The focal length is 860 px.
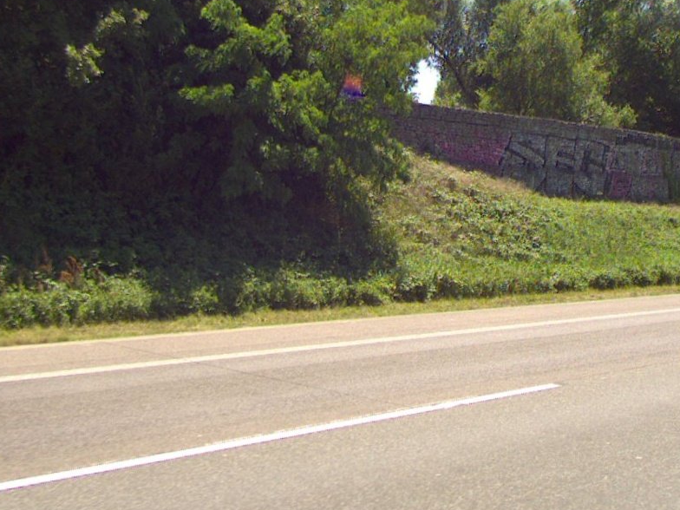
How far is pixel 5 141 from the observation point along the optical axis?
19482mm

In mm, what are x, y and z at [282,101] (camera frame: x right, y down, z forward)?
(-1307, -3333, 19281)

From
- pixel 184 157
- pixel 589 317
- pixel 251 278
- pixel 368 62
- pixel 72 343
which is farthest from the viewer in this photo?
pixel 368 62

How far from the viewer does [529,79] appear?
3901 cm

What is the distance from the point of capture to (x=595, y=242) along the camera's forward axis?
27.8 meters

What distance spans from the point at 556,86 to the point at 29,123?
26.9 meters

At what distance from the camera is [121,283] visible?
16.2 metres

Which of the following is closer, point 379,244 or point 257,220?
point 257,220

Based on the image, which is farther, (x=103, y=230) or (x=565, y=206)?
(x=565, y=206)

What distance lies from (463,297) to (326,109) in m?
7.09

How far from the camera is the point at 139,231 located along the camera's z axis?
60.7 ft

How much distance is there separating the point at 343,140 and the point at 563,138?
16978mm

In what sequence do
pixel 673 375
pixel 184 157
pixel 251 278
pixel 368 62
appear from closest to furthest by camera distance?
pixel 673 375, pixel 251 278, pixel 184 157, pixel 368 62

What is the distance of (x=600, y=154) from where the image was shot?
37.1 metres

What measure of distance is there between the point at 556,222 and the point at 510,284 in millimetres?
6901

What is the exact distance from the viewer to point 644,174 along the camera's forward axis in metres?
39.0

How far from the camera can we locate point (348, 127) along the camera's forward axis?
76.3ft

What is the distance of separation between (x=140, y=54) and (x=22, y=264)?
5372 millimetres

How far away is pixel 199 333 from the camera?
12.9m

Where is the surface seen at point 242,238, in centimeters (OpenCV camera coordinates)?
(-231, -37, 2033)

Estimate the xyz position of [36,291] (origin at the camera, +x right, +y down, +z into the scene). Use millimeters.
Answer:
(-5143, 596, 14545)

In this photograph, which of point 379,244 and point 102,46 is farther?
point 379,244

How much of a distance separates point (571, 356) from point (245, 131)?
1091cm
